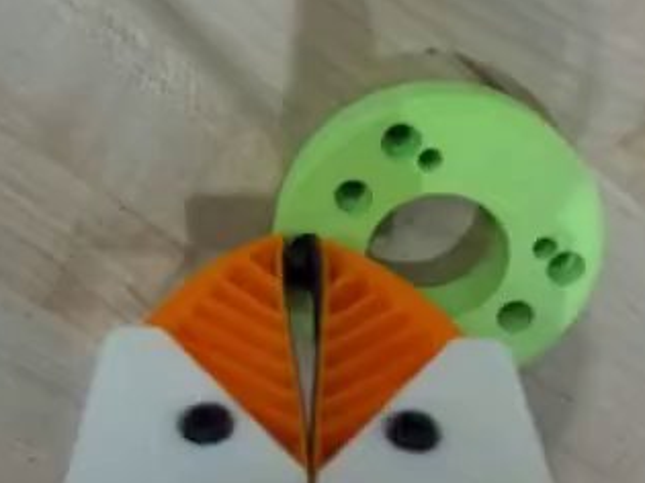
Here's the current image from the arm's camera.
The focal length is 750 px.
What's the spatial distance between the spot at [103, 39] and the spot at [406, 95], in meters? 0.080
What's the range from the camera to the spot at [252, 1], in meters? 0.188
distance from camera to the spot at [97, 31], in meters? 0.191
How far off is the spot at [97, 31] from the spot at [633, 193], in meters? 0.153
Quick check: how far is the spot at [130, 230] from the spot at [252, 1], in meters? 0.075
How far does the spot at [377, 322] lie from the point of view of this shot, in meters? 0.168
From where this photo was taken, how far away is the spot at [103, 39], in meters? 0.191
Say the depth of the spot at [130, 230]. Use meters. 0.216
